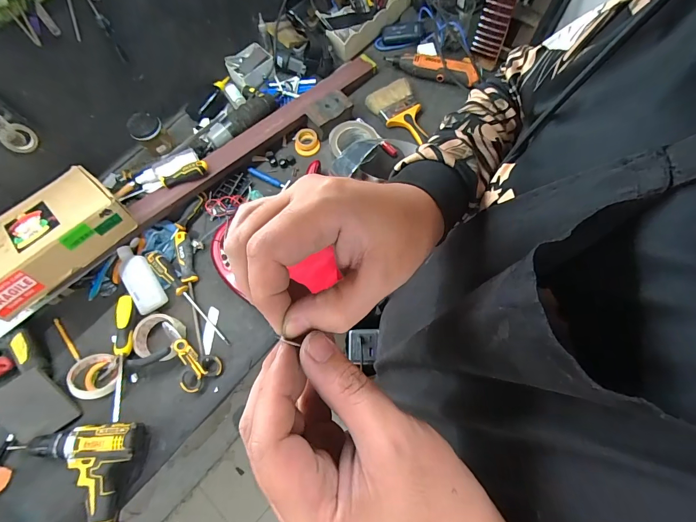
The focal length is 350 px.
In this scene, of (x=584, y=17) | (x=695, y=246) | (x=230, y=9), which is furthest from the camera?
(x=230, y=9)

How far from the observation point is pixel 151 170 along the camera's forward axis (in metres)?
0.804

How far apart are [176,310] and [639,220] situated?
30.32 inches

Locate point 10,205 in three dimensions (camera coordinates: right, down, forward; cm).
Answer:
(-68.9, -11.4, 72.2)

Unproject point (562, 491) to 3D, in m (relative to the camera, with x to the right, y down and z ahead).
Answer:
(0.111, 0.119, 0.182)

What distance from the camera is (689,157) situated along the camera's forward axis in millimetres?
161

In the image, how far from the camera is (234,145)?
81.7 centimetres

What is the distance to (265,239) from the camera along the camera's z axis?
0.179 metres

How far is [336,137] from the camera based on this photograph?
79.2cm

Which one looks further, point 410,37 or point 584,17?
point 410,37

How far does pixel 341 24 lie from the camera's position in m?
0.918

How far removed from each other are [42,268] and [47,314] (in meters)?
0.191

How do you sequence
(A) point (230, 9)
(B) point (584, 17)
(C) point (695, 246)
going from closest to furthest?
1. (C) point (695, 246)
2. (B) point (584, 17)
3. (A) point (230, 9)

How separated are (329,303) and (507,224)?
0.144 metres

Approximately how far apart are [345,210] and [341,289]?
44mm

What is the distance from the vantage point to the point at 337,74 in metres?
0.907

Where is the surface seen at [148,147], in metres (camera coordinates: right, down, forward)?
(-0.486, -0.276, 0.858)

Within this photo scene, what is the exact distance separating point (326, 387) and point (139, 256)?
69.5 centimetres

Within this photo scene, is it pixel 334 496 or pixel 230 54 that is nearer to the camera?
pixel 334 496

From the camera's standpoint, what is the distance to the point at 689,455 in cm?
13.8

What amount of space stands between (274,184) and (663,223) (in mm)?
768

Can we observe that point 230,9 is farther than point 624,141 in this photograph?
Yes

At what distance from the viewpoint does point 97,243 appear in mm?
660
